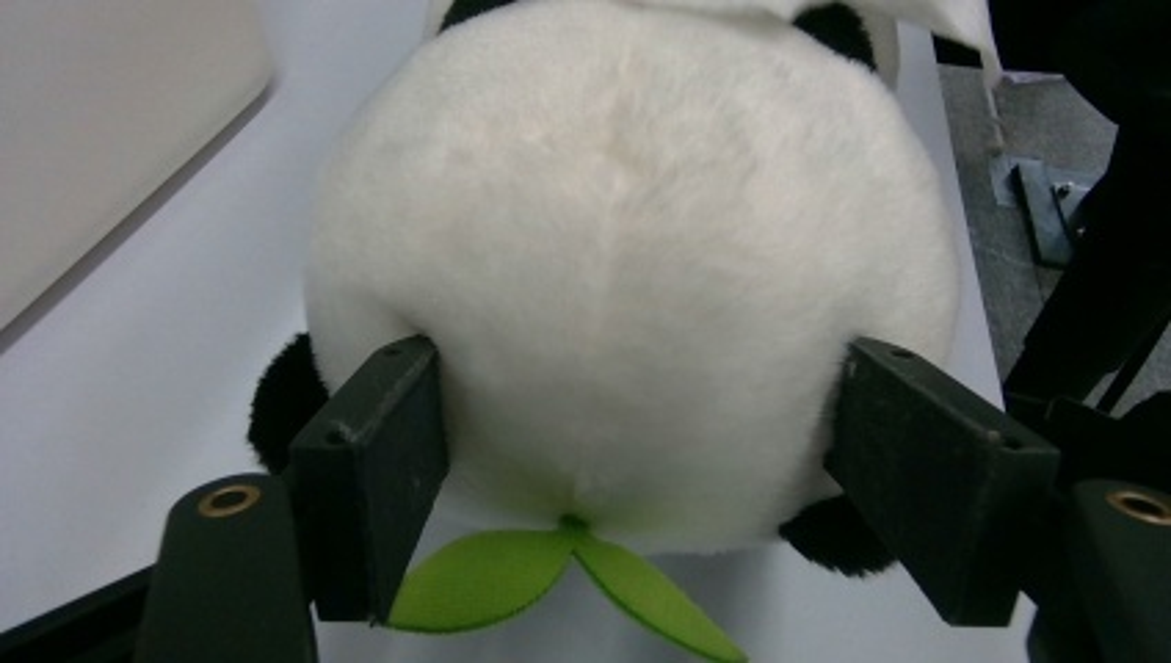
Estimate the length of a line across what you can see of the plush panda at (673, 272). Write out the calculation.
True size ~ 10.9 cm
Edge pixels: (325, 177), (945, 348)
Size in the image = sqrt((945 - 325)**2 + (348 - 177)**2) = 643 px
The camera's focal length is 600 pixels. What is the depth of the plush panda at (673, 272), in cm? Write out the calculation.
Depth = focal length * true size / size in the image = 600 * 10.9 / 643 = 10.2 cm
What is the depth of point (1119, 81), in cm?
26.4
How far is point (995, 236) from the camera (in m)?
1.153
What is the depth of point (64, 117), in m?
0.205
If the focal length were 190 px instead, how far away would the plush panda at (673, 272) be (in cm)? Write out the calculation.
Depth = focal length * true size / size in the image = 190 * 10.9 / 643 = 3.2 cm
